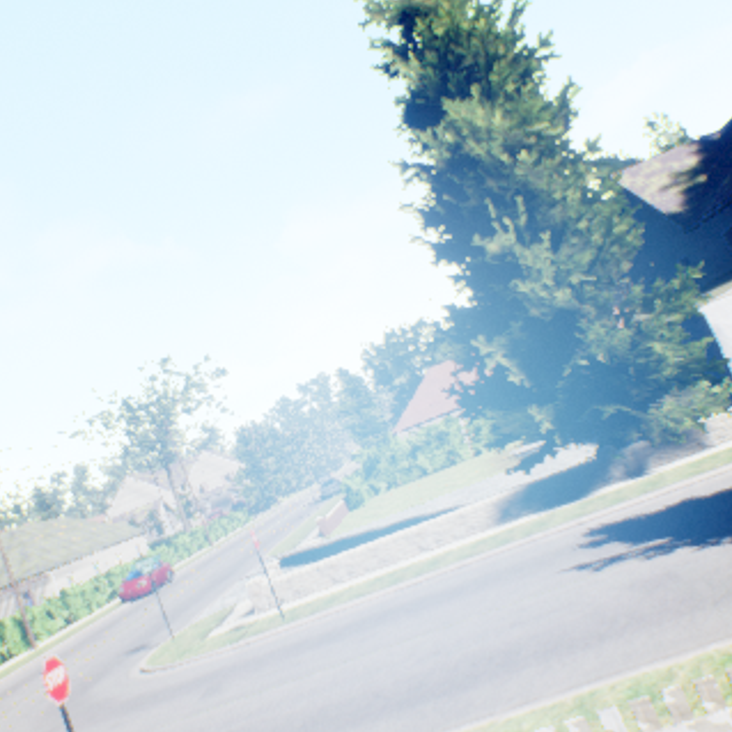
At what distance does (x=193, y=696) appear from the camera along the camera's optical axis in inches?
544

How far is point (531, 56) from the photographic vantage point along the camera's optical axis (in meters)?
20.8

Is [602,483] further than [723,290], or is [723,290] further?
[723,290]

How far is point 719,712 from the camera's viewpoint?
4.49 m

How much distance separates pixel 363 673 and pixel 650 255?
33.0m

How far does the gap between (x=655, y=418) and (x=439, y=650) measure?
34.4 ft

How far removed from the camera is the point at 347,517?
4066cm

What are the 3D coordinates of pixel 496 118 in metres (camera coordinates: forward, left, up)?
(19.04, -3.13, 6.12)

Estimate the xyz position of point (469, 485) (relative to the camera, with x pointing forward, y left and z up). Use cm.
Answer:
(3332, -442, -541)

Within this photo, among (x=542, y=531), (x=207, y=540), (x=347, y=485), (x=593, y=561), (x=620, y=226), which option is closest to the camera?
(x=593, y=561)

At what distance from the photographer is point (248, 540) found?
5295 centimetres

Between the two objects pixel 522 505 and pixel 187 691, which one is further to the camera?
pixel 522 505

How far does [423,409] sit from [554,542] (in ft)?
162

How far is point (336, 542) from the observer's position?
30.6 metres

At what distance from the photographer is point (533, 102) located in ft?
64.1

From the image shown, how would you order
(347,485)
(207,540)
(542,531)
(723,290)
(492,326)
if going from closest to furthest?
(542,531), (492,326), (723,290), (347,485), (207,540)

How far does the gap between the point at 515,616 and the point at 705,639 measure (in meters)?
3.63

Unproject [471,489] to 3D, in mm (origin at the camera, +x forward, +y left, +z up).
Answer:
(31179, -4234, -5250)

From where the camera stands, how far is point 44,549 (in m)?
58.5

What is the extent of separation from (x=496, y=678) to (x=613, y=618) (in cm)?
184

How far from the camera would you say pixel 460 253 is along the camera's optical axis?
68.9ft

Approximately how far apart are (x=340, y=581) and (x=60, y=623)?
973 inches

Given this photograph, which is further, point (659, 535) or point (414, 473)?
point (414, 473)
